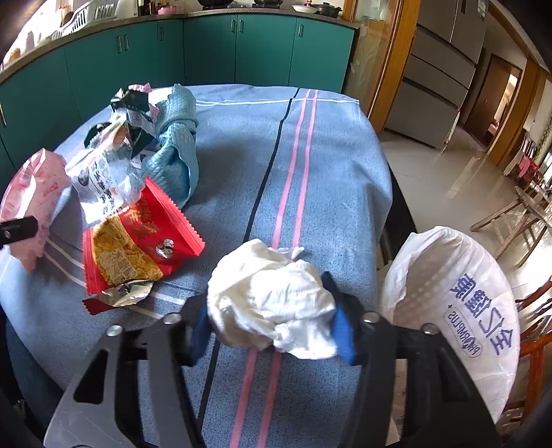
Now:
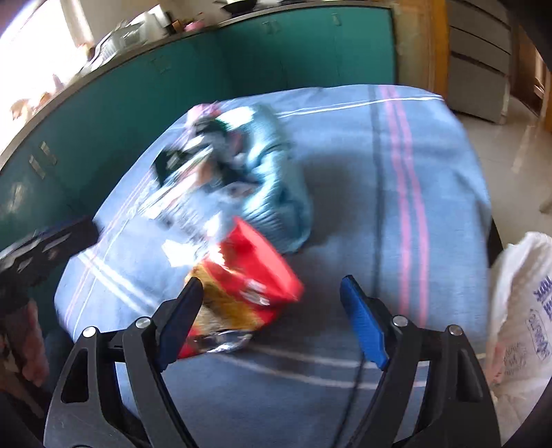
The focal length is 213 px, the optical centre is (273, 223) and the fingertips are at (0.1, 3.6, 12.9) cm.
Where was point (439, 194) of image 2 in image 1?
[330, 176]
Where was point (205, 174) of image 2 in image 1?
[117, 139]
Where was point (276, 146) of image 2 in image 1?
[179, 119]
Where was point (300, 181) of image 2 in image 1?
[190, 148]
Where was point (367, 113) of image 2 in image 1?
[283, 108]
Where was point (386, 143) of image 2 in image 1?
[291, 132]
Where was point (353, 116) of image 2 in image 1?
[268, 109]
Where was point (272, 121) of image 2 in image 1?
[184, 101]
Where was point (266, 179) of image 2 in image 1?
[162, 144]
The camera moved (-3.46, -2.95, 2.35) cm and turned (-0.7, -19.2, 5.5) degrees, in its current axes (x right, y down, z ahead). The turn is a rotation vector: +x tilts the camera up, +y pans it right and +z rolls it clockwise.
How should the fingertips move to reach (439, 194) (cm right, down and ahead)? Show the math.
Match in image 1: (330, 176)
Lens distortion: too large to triangulate
Estimated depth ≈ 14.4 cm
Right of the camera ≈ 14.6 cm
Down from the camera ≈ -2.6 cm
Offset = (right, down, depth) - fingertips = (14.6, -2.6, 14.4) - (0.1, 3.6, 12.9) = (14.5, -6.2, 1.5) cm
Would the fingertips close on that exact spot? no
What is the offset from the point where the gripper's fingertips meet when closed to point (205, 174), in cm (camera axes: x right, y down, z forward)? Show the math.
Match in image 1: (117, 139)
Lens distortion: too large to triangulate
Estimated depth ≈ 13.4 cm
Right of the camera ≈ -4.5 cm
Down from the camera ≈ -3.3 cm
Offset = (right, down, depth) - fingertips = (-4.5, -3.3, 13.4) - (0.1, 3.6, 12.9) = (-4.6, -6.9, 0.5) cm
Would the fingertips close on that exact spot? no
